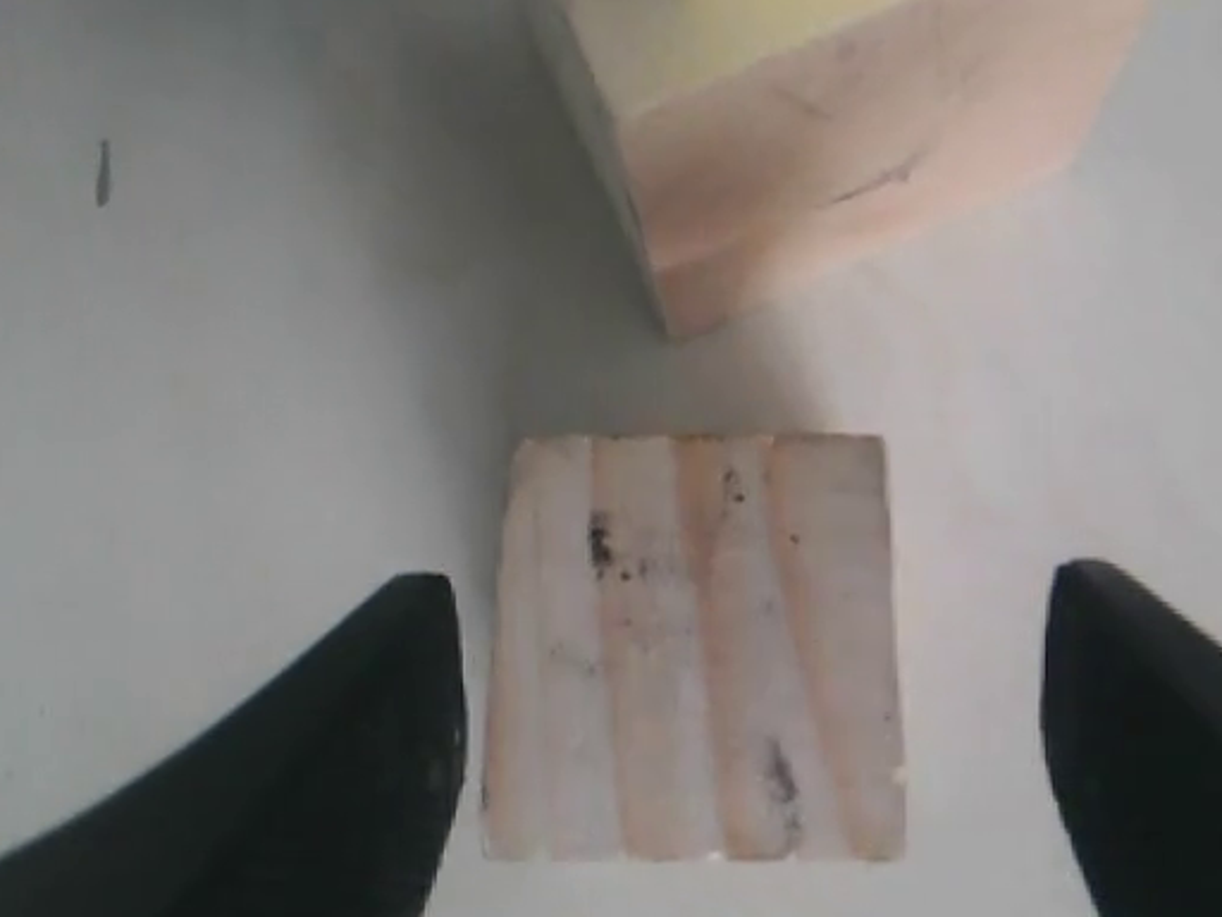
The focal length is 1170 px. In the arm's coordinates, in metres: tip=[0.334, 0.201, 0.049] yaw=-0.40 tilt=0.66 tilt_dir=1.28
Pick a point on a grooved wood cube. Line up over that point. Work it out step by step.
Grooved wood cube: at (698, 645)
Going straight down, the gripper lands at: (762, 662)
Gap right in the image ≈ -0.007 m
Gap up in the image ≈ 0.002 m
Image right, in the arm's axes = (cos(yaw), sin(yaw)) = (cos(-0.40), sin(-0.40)) = (0.921, -0.389)
Image up, in the arm's axes = (-sin(yaw), cos(yaw)) = (0.389, 0.921)
Move = gap right × image right + gap up × image up = -0.007 × (0.921, -0.389) + 0.002 × (0.389, 0.921) = (-0.006, 0.005) m
New position = tip + move = (0.334, 0.201) + (-0.006, 0.005) = (0.328, 0.206) m
Distance to move = √((-0.006)² + 0.005²) = 0.008 m
Lined up before the move (within 0.02 m)? 0.008 < 0.02, so yes
